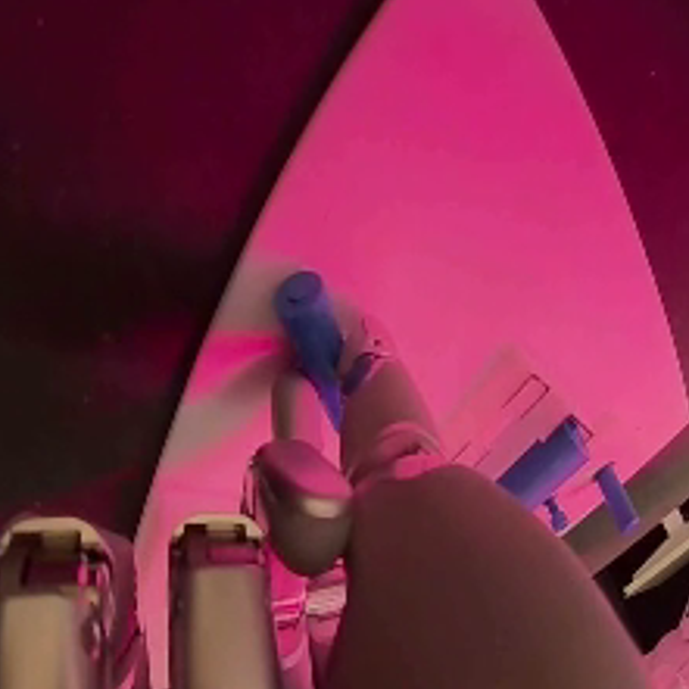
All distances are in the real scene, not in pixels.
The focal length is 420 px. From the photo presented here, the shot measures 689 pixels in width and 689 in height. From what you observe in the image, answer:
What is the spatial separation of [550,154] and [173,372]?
0.408ft

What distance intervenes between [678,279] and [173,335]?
0.222m

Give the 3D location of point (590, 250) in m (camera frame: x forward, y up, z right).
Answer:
(0.144, 0.033, 0.091)

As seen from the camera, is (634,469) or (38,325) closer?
(38,325)

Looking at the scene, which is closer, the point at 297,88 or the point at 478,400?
the point at 297,88

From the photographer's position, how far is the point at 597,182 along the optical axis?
0.419 feet

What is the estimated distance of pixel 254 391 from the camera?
0.134 meters

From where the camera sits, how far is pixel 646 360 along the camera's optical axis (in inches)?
7.99

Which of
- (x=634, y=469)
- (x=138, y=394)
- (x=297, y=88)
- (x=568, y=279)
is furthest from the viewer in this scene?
(x=634, y=469)

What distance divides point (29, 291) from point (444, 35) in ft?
0.366

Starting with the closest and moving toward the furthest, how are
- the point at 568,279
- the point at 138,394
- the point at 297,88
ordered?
the point at 297,88
the point at 138,394
the point at 568,279

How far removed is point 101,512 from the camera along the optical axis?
14.2 centimetres

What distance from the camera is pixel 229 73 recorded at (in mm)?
87

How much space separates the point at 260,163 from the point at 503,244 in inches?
3.06

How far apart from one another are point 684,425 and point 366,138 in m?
0.371

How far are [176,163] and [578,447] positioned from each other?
180 millimetres

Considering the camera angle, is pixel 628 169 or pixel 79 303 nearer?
pixel 79 303

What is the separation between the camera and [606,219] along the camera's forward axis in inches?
5.46

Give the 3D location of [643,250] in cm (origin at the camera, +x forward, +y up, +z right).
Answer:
(15.3, 4.0, 12.4)

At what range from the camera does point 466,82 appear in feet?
0.331

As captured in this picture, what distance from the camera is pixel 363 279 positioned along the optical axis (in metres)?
0.124

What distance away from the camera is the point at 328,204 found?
10.9 cm

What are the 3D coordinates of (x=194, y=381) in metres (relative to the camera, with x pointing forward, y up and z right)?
(0.125, -0.008, -0.046)
